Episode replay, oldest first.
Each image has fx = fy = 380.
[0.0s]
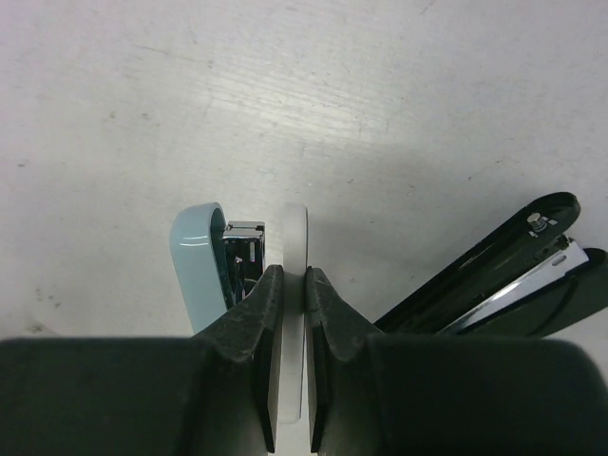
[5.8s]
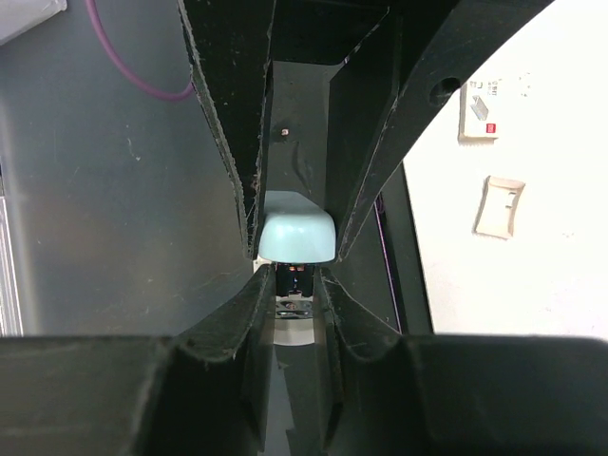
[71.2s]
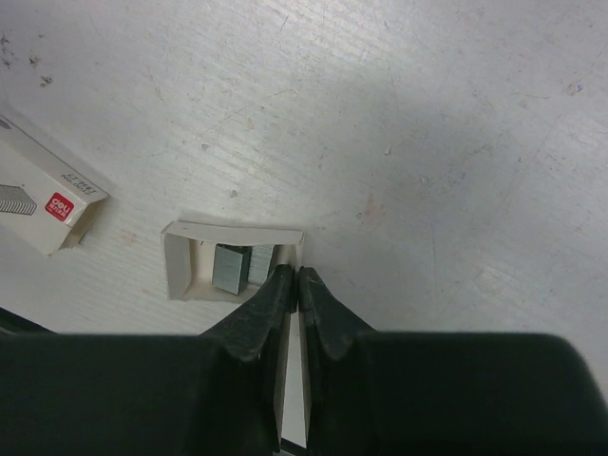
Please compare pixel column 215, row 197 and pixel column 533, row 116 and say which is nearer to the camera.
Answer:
Going with pixel column 533, row 116.
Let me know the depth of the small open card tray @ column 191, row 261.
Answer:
The small open card tray @ column 191, row 261 sits about 15.4 centimetres away.
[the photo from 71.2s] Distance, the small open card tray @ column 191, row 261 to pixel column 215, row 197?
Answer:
I get 2.9 centimetres.
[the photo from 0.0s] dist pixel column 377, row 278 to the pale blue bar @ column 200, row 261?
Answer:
I'd say 13.8 centimetres.
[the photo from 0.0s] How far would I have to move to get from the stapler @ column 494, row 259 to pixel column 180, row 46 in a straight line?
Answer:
Just about 23.1 centimetres.
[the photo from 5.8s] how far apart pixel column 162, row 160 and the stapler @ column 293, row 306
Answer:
My estimate is 36.2 centimetres.
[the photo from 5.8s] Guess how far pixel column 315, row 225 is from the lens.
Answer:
13.1 centimetres or so.
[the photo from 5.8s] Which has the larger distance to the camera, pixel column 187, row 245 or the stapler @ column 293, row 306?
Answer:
Pixel column 187, row 245 is more distant.
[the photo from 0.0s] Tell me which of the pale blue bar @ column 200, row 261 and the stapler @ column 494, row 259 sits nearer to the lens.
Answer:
The pale blue bar is closest.
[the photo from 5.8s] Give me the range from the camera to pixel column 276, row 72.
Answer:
40.0 centimetres or so.
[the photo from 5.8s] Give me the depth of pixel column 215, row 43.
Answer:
Maybe 8.2 centimetres.
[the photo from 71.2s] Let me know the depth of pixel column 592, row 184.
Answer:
The camera is 12.9 centimetres from pixel column 592, row 184.
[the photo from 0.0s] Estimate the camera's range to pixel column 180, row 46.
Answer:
About 23.6 centimetres from the camera.
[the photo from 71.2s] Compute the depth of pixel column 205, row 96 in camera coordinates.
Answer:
I'd say 13.4 centimetres.
